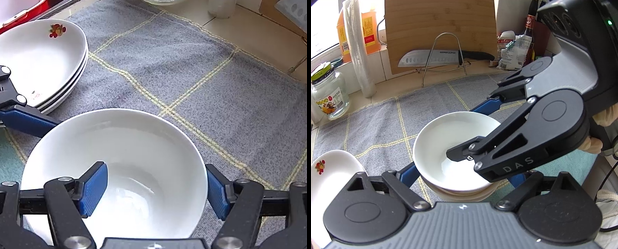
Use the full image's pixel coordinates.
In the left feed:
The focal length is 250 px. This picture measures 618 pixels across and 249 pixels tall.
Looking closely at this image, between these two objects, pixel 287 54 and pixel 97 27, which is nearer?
pixel 287 54

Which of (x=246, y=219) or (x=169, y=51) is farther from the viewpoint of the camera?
(x=169, y=51)

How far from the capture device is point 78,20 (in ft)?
1.339

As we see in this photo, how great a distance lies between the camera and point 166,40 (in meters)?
0.360

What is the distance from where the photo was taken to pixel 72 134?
157 millimetres

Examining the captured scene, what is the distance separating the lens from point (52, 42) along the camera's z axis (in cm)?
34.2

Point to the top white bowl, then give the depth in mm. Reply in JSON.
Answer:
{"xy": [115, 169], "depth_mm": 167}

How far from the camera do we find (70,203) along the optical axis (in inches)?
3.04

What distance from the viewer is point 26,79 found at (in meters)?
0.323

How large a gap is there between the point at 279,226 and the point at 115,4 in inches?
17.04

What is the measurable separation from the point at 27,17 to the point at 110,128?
40.3cm

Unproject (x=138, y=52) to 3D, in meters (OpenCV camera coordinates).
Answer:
(-0.021, -0.100, 0.349)

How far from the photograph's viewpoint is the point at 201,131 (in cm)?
27.5

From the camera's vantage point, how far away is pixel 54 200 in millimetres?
78

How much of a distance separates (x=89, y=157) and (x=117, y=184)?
0.025 meters

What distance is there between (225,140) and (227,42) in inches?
6.53

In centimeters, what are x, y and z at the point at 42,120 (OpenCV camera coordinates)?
(-7.1, -0.2, 15.4)

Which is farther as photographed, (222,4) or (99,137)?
(222,4)
